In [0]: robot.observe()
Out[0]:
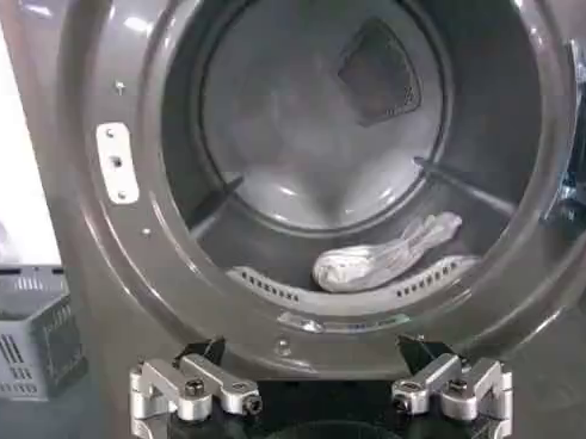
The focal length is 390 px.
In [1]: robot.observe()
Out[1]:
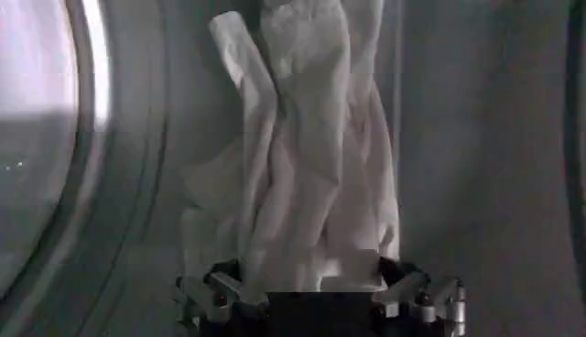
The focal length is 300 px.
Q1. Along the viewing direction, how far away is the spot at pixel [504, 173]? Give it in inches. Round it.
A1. Approximately 10 inches.

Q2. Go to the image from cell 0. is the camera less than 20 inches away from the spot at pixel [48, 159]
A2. Yes

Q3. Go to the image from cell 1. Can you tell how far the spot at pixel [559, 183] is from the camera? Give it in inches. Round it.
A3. The camera is 10 inches from the spot at pixel [559, 183].

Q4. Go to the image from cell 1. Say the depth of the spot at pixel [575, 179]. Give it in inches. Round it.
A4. It's about 10 inches away.

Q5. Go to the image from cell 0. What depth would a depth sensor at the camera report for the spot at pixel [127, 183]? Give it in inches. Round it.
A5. Its depth is about 9 inches.

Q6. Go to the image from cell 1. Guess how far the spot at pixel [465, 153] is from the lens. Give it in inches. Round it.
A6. The spot at pixel [465, 153] sits about 10 inches away.

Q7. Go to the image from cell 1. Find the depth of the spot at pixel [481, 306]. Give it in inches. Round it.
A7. That's 9 inches.

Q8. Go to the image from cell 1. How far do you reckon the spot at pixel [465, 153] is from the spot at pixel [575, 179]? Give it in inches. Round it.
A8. 3 inches

